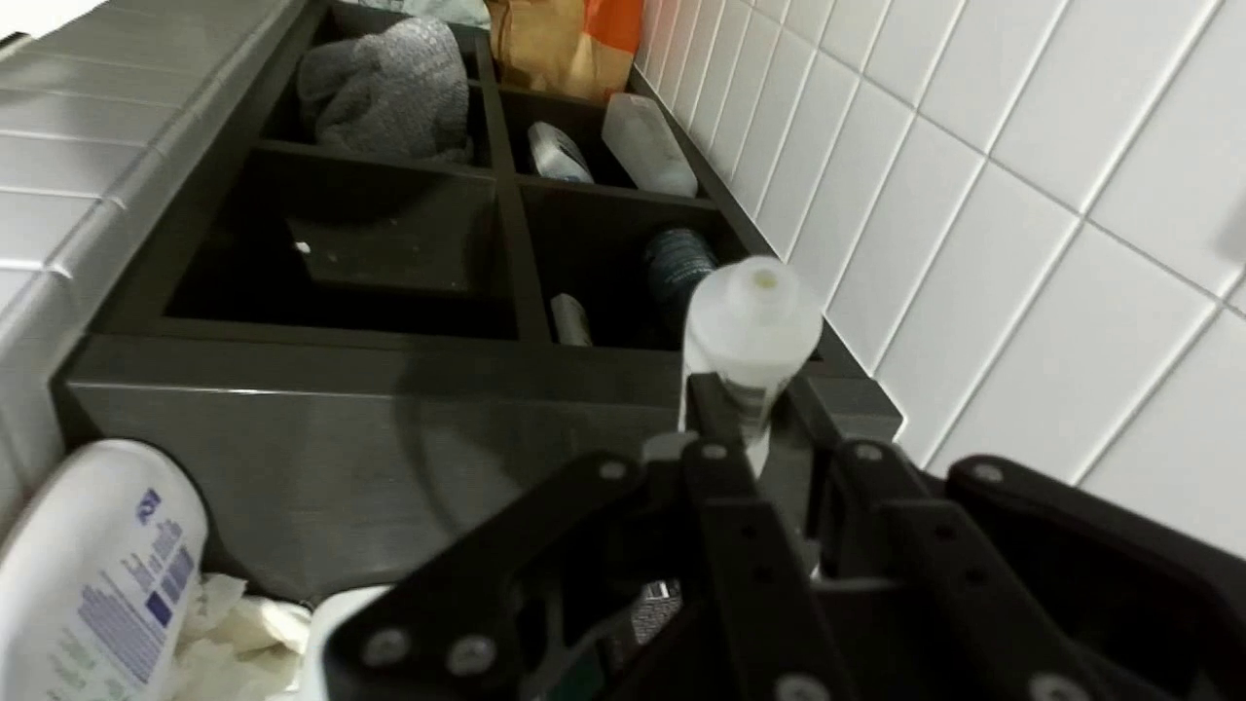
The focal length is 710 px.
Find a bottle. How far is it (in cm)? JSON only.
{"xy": [638, 137], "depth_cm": 77.5}
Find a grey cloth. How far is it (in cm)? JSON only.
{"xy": [383, 81], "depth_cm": 73.6}
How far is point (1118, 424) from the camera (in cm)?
30.9
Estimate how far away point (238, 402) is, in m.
0.339
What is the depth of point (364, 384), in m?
0.357
